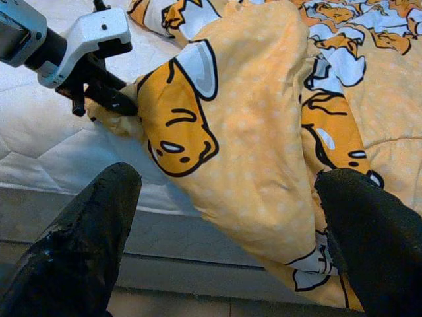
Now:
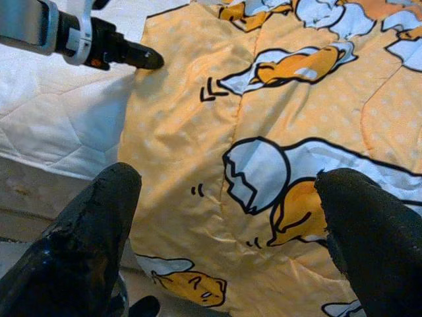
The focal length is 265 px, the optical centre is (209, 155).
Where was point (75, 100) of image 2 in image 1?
[1, 106]
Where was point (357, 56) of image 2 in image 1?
hidden
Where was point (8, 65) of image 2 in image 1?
out of view
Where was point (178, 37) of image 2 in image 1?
hidden
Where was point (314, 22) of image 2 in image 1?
hidden
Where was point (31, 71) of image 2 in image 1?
out of view
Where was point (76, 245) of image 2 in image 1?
on the gripper
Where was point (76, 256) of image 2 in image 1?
on the gripper
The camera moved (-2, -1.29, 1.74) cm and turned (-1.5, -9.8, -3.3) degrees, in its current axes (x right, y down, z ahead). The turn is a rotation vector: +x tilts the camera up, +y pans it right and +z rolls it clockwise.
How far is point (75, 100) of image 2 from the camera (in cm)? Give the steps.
Match in image 1: (1, 106)
Lens distortion: small
Corrected for the turn = (1, 106) rotated by (1.5, 9.8, 3.3) degrees = (68, 95)
Shift in x = 68 − 75 = -7 px, too small to triangulate
Depth by eye ≈ 42.0 cm
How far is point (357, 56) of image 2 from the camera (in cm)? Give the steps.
Match in image 1: hidden, so can't triangulate
Depth by eye ≈ 42.9 cm
